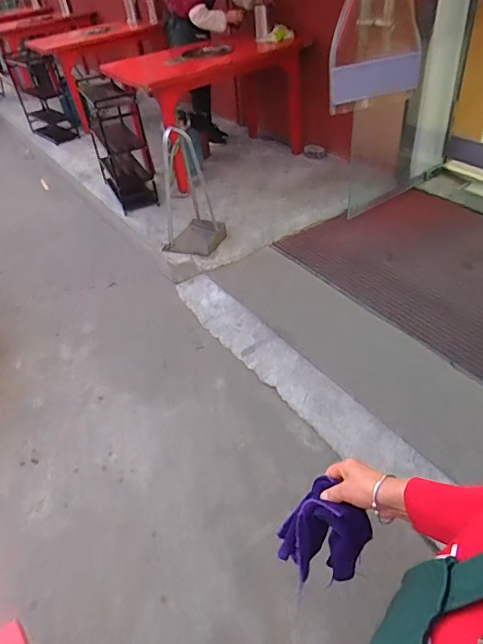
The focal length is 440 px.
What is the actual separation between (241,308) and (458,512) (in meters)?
1.574

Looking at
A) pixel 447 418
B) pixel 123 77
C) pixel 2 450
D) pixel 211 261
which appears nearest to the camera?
pixel 447 418

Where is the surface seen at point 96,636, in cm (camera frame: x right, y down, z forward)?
(-39.3, 85.0, 120.6)

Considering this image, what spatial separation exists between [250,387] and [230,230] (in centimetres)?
93.5

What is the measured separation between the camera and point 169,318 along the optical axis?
2178 mm

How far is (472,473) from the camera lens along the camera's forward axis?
136.6 cm

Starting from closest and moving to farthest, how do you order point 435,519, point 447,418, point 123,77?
point 435,519 → point 447,418 → point 123,77

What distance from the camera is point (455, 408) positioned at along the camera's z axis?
59.82 inches

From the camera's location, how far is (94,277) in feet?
7.828

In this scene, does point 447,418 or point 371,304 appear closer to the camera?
point 447,418

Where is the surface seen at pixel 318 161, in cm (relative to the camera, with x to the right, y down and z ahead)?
(47.1, -98.5, 272.1)

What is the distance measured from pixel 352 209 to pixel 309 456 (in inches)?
54.29

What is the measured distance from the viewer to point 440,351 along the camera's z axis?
5.535ft

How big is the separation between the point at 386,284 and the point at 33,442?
63.63 inches

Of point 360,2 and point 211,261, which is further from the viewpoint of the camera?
point 211,261

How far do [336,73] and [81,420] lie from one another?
5.563 feet

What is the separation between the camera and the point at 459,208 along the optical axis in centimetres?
231.9

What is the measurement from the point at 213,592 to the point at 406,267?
1559 millimetres

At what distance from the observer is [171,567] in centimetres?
132.3

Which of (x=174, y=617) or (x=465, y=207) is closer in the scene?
(x=174, y=617)

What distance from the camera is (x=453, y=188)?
2.443 metres

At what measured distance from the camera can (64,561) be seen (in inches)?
54.17

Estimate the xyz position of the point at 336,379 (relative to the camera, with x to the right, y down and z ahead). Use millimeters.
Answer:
(364, 218, 1689)
